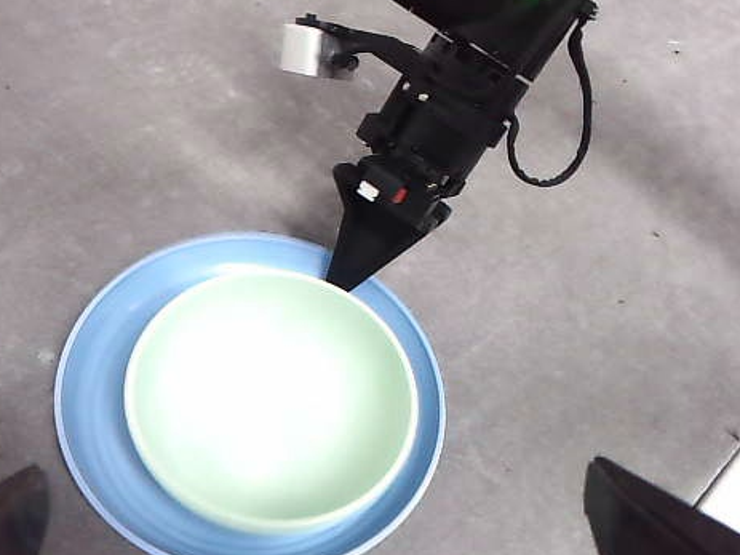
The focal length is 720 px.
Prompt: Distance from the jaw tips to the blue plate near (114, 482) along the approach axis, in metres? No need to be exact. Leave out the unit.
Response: 0.20

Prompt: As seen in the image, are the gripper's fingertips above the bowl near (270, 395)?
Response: no

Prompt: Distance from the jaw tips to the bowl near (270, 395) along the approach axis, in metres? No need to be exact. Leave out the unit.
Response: 0.25

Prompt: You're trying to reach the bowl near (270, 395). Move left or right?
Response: left

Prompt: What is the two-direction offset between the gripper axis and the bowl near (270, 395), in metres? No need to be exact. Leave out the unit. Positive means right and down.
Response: [-0.03, 0.11]

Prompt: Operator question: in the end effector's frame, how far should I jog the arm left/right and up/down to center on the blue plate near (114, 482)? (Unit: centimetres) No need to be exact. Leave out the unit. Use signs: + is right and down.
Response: [-10, 13]

